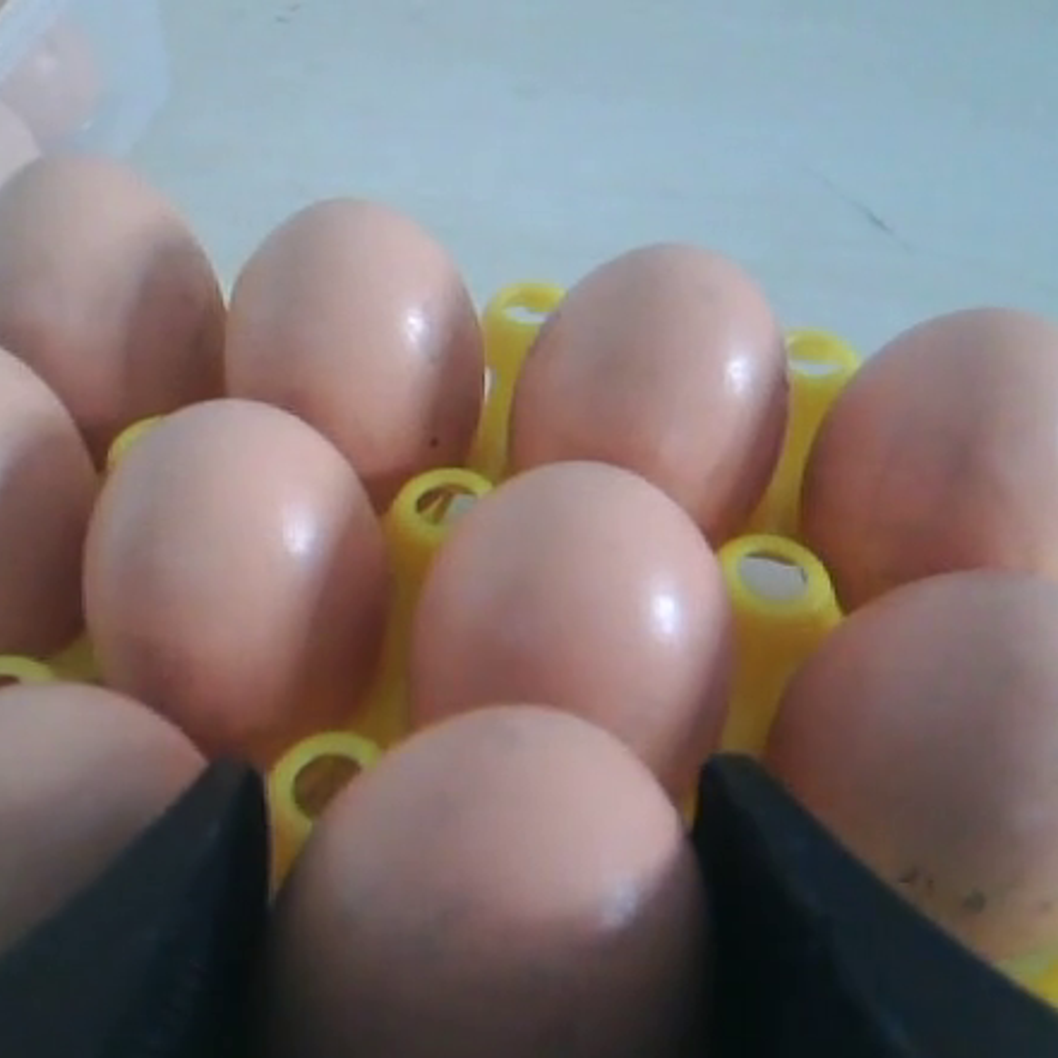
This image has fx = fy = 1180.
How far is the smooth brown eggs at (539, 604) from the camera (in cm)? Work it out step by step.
True span ≈ 3.8 cm
Opposite edges: (431, 573), (730, 660)
Span in the image = sqrt((730 - 431)^2 + (660 - 573)^2) = 311 px
Distance from the camera = focal length * true span / span in the image = 1180 * 3.8 / 311 = 14.4 cm
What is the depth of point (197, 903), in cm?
9.2
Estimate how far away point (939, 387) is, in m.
0.164
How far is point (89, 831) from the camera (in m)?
0.120
